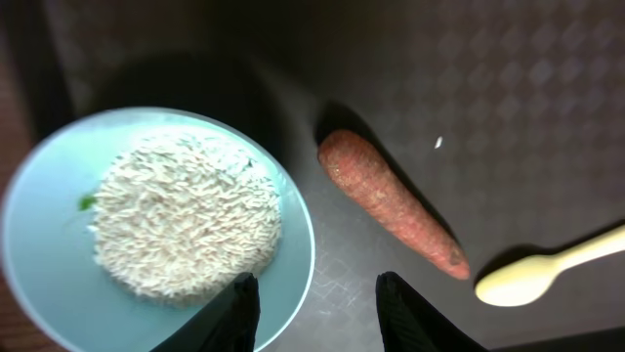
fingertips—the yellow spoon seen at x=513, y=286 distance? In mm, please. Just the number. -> 174
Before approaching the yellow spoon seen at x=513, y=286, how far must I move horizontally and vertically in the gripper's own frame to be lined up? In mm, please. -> right: 130, down: 82
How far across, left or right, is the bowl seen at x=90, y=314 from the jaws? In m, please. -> left: 0.102
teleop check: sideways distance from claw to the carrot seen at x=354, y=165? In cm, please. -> right: 2.0
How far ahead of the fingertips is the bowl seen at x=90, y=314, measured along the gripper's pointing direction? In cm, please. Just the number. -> 3.0
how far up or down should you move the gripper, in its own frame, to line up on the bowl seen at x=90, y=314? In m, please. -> down: 0.048
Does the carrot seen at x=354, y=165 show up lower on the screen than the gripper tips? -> no
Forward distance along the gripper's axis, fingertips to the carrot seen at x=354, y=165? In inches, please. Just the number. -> 2.6
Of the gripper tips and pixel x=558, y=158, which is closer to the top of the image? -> pixel x=558, y=158
